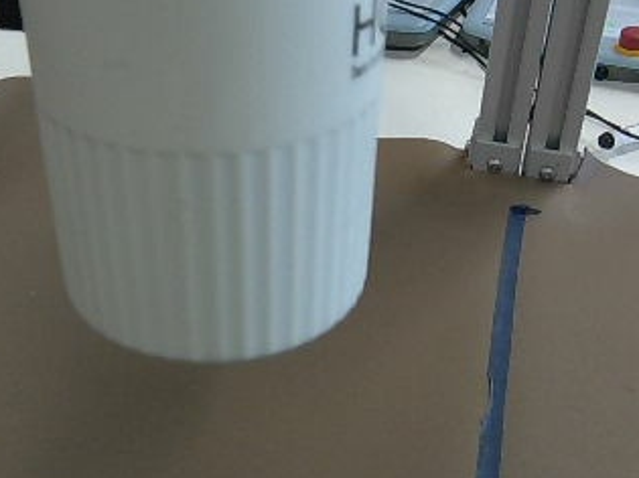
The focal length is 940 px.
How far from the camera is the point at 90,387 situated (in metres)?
0.449

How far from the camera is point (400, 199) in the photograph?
1.917 feet

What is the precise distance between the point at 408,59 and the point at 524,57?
43.2 centimetres

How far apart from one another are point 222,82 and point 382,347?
304 mm

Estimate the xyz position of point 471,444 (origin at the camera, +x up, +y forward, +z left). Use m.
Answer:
(-0.093, 0.429, -0.069)

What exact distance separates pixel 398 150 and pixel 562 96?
0.116 metres

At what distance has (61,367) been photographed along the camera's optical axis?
459 millimetres

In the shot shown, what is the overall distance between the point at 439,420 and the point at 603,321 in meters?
0.120

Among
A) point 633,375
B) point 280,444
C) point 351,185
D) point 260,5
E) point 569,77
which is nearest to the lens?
point 260,5

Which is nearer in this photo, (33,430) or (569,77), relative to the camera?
(33,430)

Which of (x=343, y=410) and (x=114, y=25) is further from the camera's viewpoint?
(x=343, y=410)

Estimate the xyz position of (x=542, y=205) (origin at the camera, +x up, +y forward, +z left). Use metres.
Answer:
(0.021, 0.581, -0.137)

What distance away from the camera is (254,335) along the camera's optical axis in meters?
0.225

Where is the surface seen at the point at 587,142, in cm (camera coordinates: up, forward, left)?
(8.6, 84.1, -23.9)

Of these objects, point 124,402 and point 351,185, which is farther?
point 124,402

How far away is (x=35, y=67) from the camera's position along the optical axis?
0.206 m

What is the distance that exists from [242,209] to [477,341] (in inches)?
11.83

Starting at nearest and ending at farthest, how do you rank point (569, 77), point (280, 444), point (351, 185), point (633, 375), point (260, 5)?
1. point (260, 5)
2. point (351, 185)
3. point (280, 444)
4. point (633, 375)
5. point (569, 77)

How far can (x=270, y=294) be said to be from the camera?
0.724 ft

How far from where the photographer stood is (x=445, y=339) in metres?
0.485

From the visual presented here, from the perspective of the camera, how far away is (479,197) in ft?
1.925

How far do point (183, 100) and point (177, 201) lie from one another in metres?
0.024

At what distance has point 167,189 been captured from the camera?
20.3 centimetres
